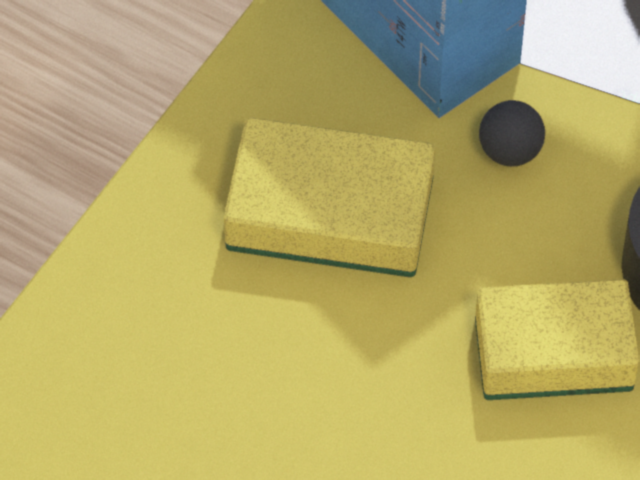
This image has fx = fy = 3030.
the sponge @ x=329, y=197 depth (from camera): 5.8ft
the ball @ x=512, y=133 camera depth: 5.9ft
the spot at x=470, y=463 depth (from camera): 5.6ft
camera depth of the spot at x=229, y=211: 5.8ft
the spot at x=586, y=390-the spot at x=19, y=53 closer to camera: The spot at x=586, y=390
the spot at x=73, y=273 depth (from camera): 5.9ft
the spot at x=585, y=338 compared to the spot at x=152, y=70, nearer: The spot at x=585, y=338
